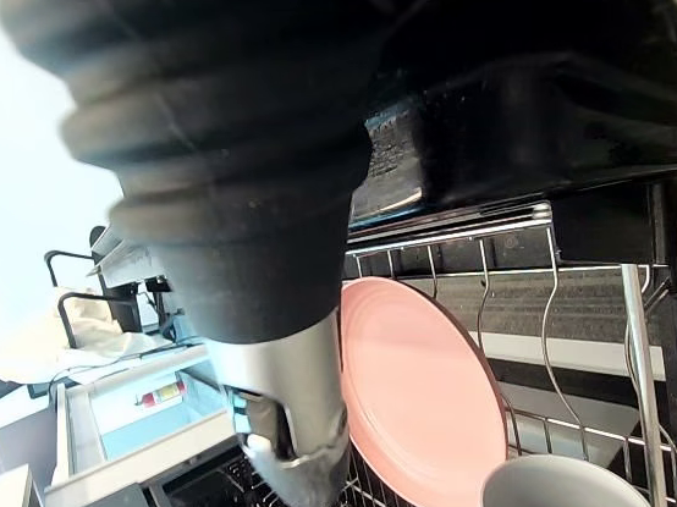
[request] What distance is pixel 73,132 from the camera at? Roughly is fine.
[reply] ~5 cm
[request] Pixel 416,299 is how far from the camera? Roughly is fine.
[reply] ~29 cm
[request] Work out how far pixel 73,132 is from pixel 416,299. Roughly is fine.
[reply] ~27 cm
